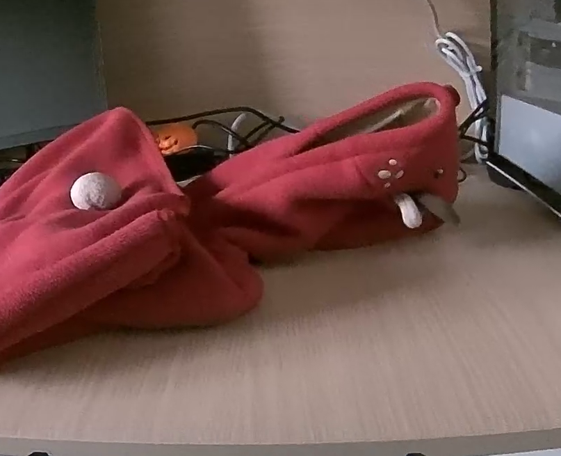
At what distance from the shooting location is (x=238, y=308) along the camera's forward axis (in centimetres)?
32.5

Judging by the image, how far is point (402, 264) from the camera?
0.411 metres

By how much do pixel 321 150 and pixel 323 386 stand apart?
18.4 centimetres

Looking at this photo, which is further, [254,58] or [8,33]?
[254,58]

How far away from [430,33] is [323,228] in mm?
438

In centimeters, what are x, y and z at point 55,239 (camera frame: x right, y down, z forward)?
(-14.5, 0.3, 31.5)

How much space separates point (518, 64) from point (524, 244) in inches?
9.82

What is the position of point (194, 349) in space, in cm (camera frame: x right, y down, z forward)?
(-5.2, 7.3, 30.3)

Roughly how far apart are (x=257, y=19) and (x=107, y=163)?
0.333 meters

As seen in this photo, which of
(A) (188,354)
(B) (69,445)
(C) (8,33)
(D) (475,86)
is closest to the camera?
(B) (69,445)

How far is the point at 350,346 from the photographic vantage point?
307 millimetres

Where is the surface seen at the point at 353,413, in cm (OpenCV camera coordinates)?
(3.9, 9.3, 25.0)

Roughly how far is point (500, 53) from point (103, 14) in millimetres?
533

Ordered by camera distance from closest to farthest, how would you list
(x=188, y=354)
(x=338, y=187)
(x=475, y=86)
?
(x=188, y=354), (x=338, y=187), (x=475, y=86)

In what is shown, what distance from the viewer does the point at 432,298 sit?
0.359m

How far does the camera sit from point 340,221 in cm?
42.0

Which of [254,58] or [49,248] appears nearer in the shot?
[49,248]

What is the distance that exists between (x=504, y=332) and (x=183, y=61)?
1.825 feet

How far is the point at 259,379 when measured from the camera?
0.911ft

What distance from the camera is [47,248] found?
308 mm

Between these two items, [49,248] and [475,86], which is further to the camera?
[475,86]

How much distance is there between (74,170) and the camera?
0.470 metres

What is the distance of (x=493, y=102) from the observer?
65.2 cm
